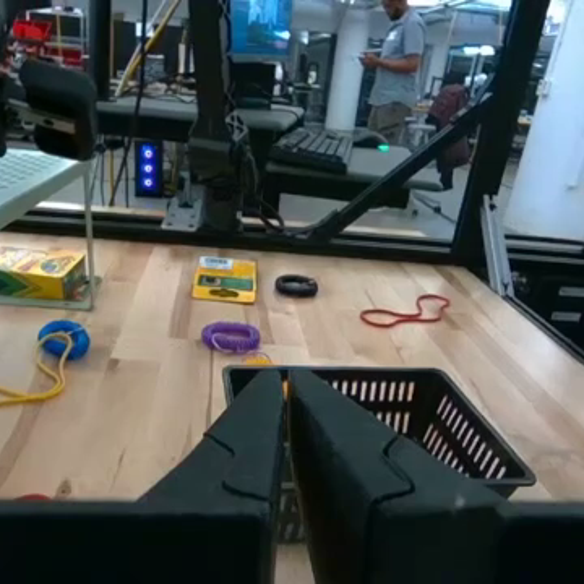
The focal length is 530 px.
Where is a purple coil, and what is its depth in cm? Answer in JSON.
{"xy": [231, 338], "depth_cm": 49.9}
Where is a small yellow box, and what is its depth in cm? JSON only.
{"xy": [18, 273], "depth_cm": 54.4}
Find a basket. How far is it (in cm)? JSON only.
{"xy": [412, 398], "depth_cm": 37.5}
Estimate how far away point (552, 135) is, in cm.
356.6
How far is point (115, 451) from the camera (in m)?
0.34
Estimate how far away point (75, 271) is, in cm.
57.3
